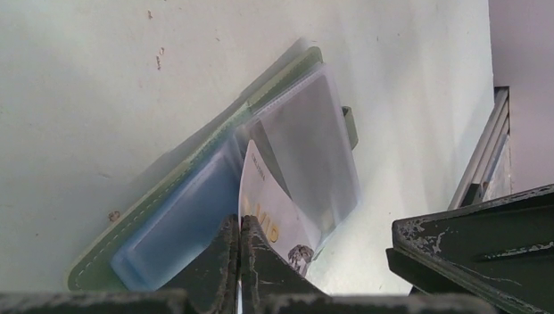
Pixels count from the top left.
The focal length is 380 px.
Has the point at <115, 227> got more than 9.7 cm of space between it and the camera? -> yes
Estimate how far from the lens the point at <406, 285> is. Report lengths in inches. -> 13.5 in
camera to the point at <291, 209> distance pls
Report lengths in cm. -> 18.6 cm
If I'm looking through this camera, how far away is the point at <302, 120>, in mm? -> 186 mm
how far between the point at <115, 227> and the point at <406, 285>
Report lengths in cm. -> 29.0 cm
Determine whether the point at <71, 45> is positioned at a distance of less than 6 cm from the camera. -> no
